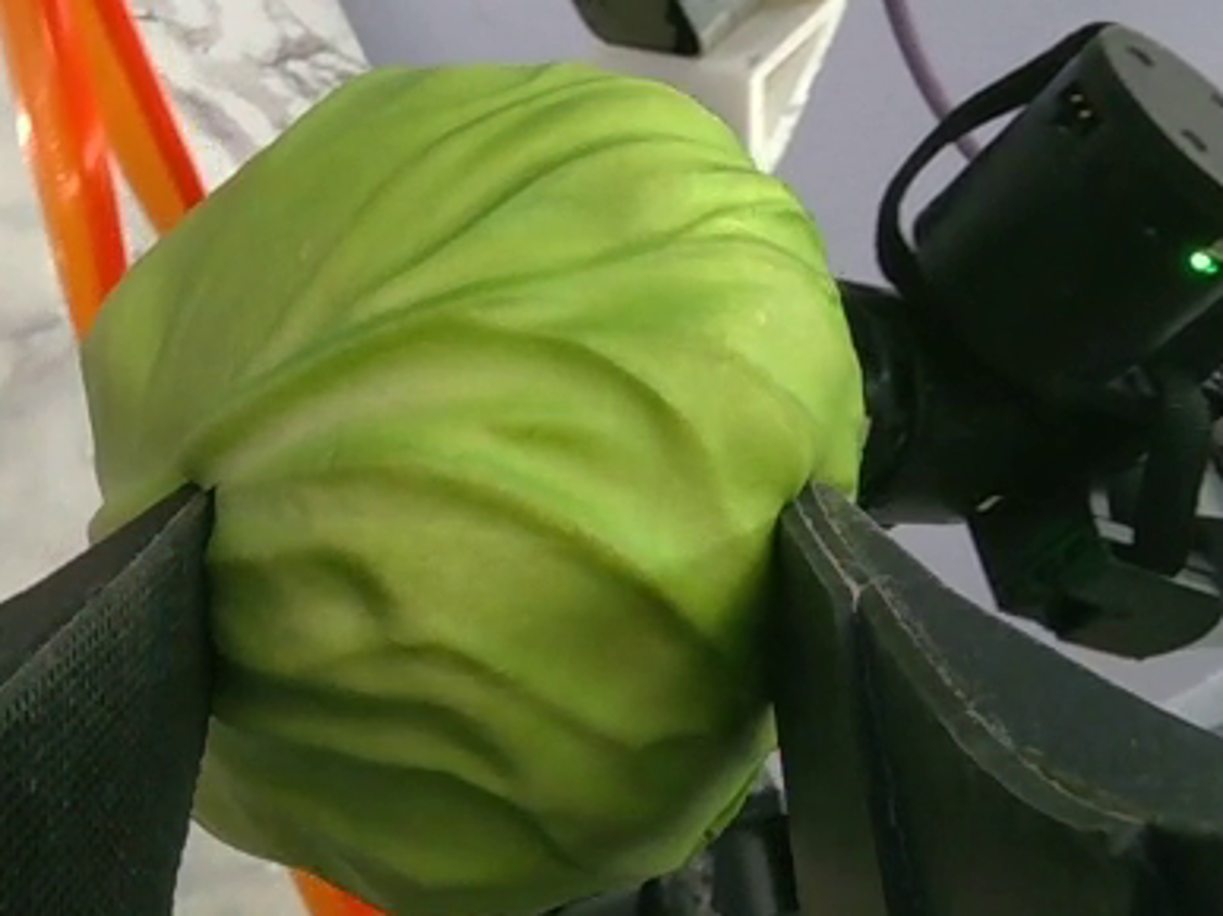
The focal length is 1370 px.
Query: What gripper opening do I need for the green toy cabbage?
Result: 7.8 centimeters wide.
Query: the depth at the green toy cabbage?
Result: Roughly 12.8 centimeters from the viewpoint.
